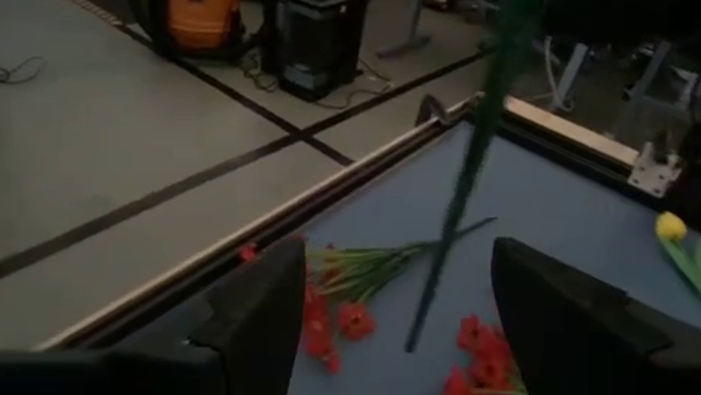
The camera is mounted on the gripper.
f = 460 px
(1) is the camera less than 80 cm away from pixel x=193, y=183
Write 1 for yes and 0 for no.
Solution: 0
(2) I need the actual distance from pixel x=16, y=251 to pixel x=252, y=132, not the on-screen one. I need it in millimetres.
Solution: About 1089 mm.
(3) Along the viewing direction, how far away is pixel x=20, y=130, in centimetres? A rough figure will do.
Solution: About 200 cm.
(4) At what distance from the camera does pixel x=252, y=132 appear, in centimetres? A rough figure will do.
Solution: About 228 cm.
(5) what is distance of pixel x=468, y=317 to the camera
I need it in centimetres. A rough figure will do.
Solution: About 46 cm.
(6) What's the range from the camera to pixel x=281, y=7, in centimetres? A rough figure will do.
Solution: About 247 cm.
